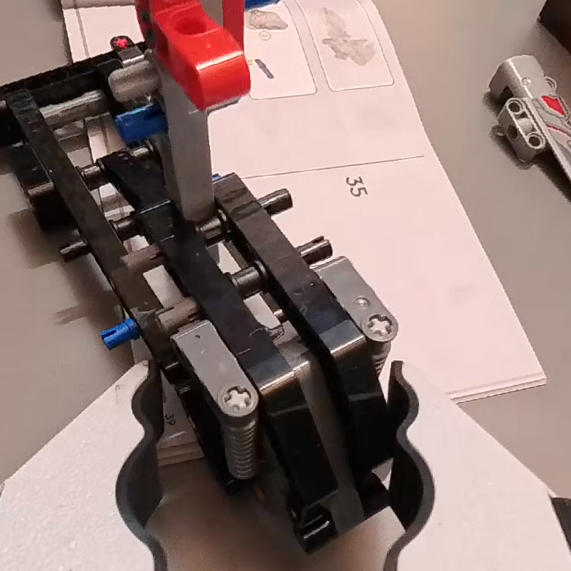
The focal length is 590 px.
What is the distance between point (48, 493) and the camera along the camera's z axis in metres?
0.085

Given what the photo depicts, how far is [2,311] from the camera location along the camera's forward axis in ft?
0.593

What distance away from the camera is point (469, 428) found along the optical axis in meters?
0.104

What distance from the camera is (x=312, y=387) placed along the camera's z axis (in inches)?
4.56

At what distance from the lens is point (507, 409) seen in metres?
0.183
